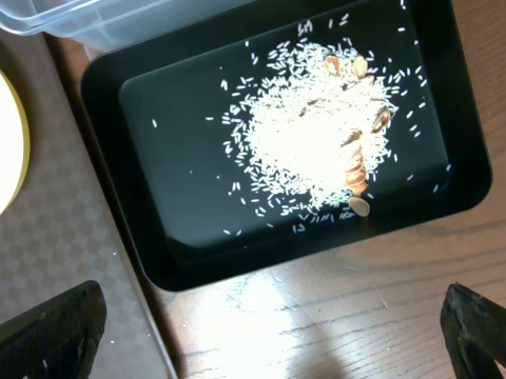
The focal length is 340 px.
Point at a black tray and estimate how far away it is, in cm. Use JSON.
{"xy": [151, 91], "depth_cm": 28.8}
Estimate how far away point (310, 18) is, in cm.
27.5
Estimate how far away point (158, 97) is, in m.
0.288
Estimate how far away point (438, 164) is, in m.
0.287
